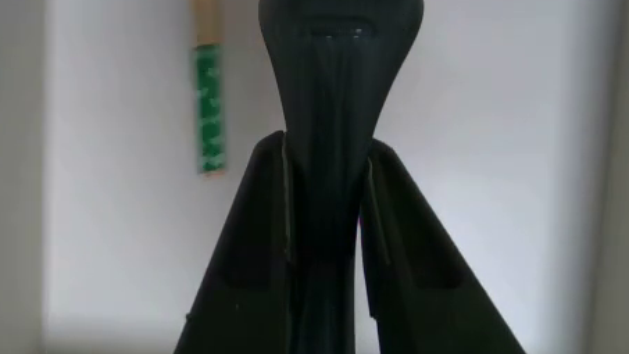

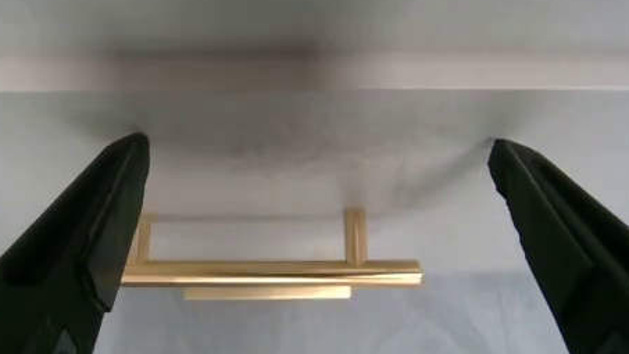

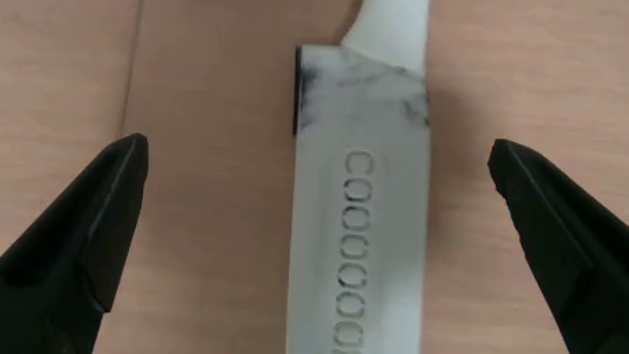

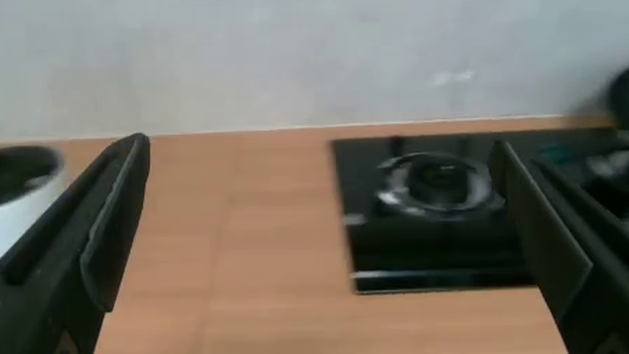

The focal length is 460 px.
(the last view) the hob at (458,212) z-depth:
720 mm
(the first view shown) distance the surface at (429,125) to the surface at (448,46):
49 mm
